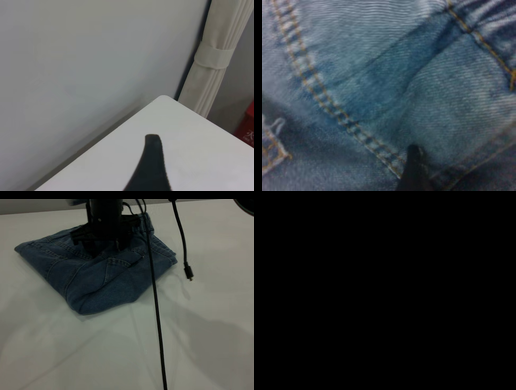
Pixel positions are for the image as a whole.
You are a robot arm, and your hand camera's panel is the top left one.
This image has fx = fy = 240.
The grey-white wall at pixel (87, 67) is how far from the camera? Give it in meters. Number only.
0.572
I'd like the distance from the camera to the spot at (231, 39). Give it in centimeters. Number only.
103.9
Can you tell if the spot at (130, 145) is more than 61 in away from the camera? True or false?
False
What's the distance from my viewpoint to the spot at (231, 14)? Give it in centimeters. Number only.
94.7
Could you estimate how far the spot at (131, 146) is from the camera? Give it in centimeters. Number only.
67.3
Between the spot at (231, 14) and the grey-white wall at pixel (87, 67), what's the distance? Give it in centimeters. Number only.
66.8
